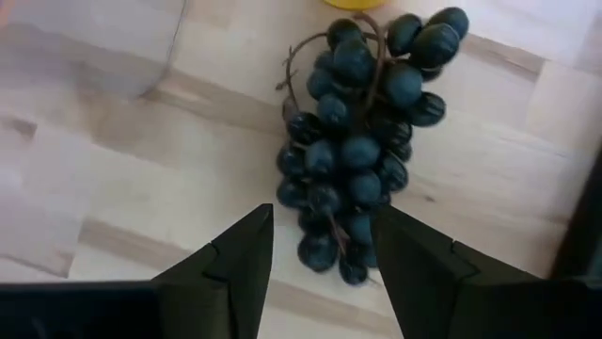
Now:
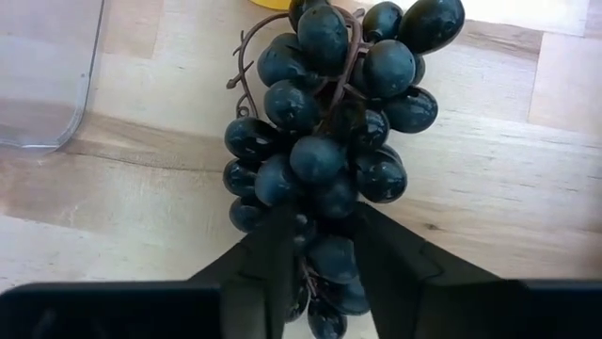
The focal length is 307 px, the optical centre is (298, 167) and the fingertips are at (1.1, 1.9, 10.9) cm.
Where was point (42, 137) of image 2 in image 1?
[129, 83]
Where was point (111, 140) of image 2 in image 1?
[184, 93]
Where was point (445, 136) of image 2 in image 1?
[452, 130]
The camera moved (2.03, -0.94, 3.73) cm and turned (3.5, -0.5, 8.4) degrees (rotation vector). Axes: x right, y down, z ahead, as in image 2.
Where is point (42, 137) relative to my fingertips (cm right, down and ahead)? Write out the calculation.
Match in image 1: (129, 83)
Lens distortion: small
Without the rotation = (129, 83) rotated by (-3.5, 0.5, -8.4) degrees = (126, 128)
Shift in x = 126 - 42 = 84 px
Pixels from centre = 126 - 298 = -172 px
Depth = (focal length * move right - pixels from centre * move ahead) / shift = (307 * 2.03 - (-172) * 3.73) / 84 = (623.21 - (-641.56)) / 84 = 1264.77 / 84 = 15.1 cm
Right of the camera ~ -12.8 cm
Down from the camera ~ -1.5 cm
Offset = (right, down, depth) - fingertips = (-12.8, -1.5, 15.1) - (1.1, 1.9, 10.9) = (-13.9, -3.4, 4.2) cm
Would the fingertips close on that exact spot? no
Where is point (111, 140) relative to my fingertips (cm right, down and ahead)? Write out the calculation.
Match in image 1: (184, 93)
Lens distortion: small
Without the rotation = (184, 93) rotated by (-3.5, 0.5, -8.4) degrees = (180, 130)
Shift in x = 180 - 111 = 69 px
Pixels from centre = 180 - 298 = -118 px
Depth = (focal length * move right - pixels from centre * move ahead) / shift = (307 * 2.03 - (-118) * 3.73) / 69 = (623.21 - (-440.14)) / 69 = 1063.35 / 69 = 15.4 cm
Right of the camera = (x - centre x) * depth / focal length = (111 - 298) * 15.4 / 307 = -9.4 cm
Down from the camera = (y - centre y) * depth / focal length = (140 - 167) * 15.4 / 307 = -1.4 cm
Offset = (right, down, depth) - fingertips = (-9.4, -1.4, 15.4) - (1.1, 1.9, 10.9) = (-10.5, -3.3, 4.5) cm
Would the fingertips close on that exact spot? no
